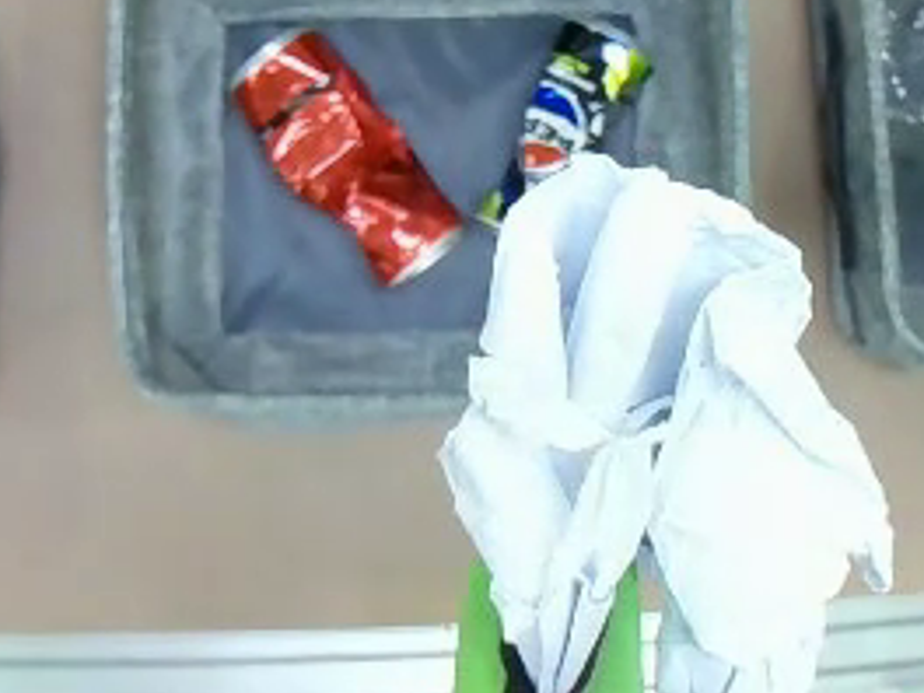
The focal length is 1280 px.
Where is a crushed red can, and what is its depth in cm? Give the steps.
Pixel: (341, 155)
Opposite edges: (259, 50), (430, 267)
Size in pixels = √((430 − 259)² + (267 − 50)²) = 276 px
Physical size ≈ 12.8 cm
Distance from the camera = focal length × physical size / size in pixels = 1280 × 12.8 / 276 = 59.4 cm
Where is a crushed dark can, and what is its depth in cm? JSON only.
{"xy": [589, 78], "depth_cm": 58.8}
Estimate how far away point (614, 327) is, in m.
0.140
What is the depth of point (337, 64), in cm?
58.9
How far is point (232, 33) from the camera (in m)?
0.619
